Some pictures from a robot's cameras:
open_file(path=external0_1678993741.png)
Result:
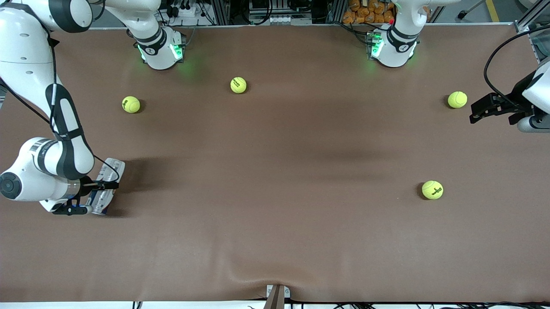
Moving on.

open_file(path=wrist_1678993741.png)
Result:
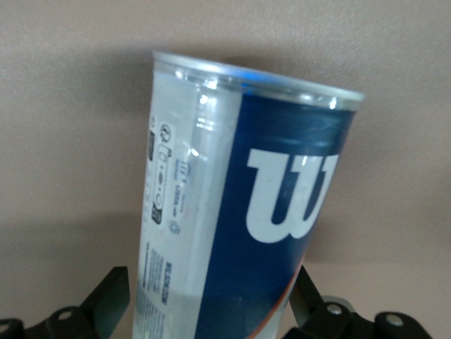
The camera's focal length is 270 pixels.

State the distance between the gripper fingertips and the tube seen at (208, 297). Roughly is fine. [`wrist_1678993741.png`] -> From the fingertips, the distance to the tube seen at (208, 297) comes to 6 centimetres.
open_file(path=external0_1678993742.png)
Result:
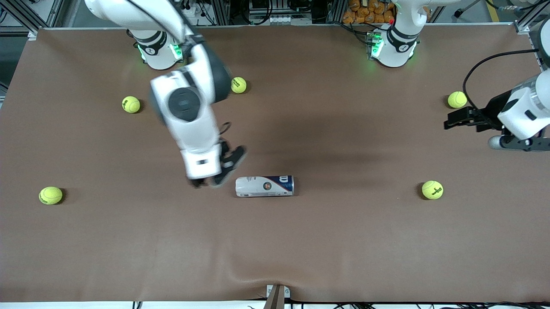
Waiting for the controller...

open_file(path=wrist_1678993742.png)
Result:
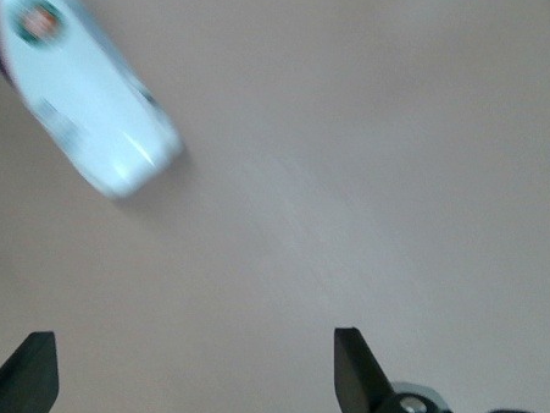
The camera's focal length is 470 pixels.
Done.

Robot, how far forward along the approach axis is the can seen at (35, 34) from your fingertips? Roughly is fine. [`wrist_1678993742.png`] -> Ignoring sideways offset, the can seen at (35, 34) is ahead of the fingertips along the approach axis by 14 centimetres.
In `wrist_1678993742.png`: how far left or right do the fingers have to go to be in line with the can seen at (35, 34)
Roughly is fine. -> With respect to the gripper tips, the lateral displacement of the can seen at (35, 34) is 11 centimetres left.
